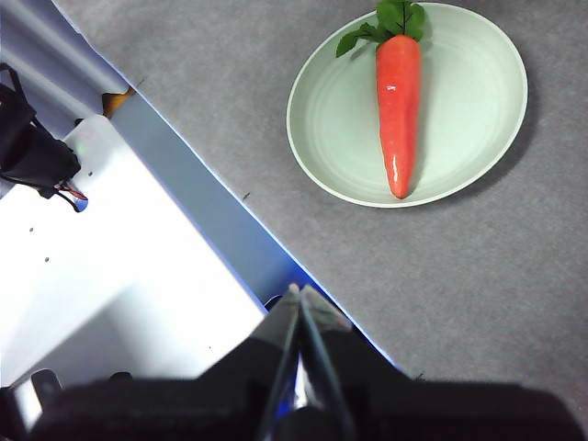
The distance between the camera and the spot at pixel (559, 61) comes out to 34.4cm.
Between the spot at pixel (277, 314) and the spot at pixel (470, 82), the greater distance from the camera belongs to the spot at pixel (470, 82).
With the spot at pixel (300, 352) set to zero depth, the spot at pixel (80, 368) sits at 27.9cm.
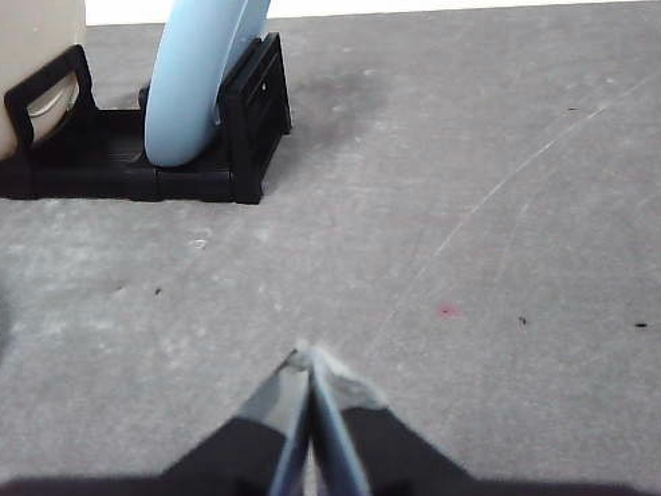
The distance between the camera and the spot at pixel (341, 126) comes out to 48.8cm.
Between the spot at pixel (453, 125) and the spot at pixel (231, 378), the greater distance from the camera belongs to the spot at pixel (453, 125).
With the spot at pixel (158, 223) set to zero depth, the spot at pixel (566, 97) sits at 10.3cm.
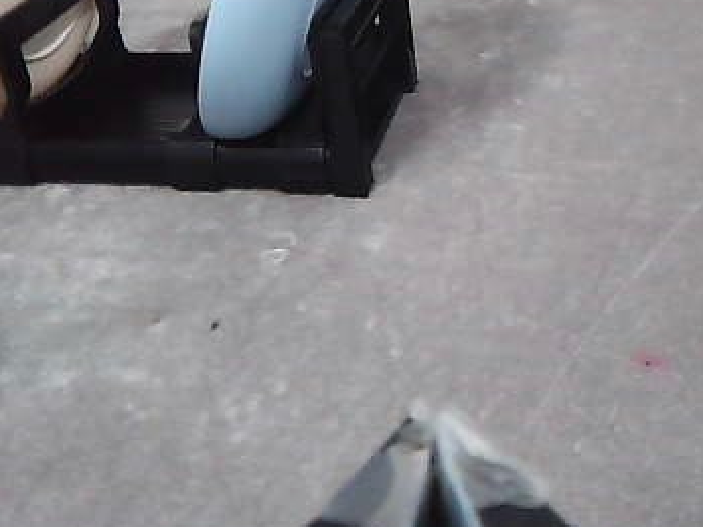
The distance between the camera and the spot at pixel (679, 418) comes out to 27.5cm.
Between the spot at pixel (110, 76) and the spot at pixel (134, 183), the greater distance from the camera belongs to the spot at pixel (110, 76).
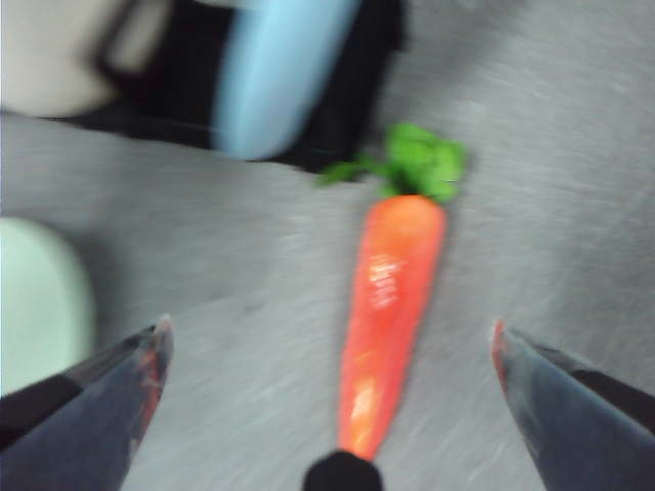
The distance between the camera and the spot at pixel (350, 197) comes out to 28.9cm.
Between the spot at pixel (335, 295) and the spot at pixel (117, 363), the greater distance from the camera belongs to the spot at pixel (335, 295).
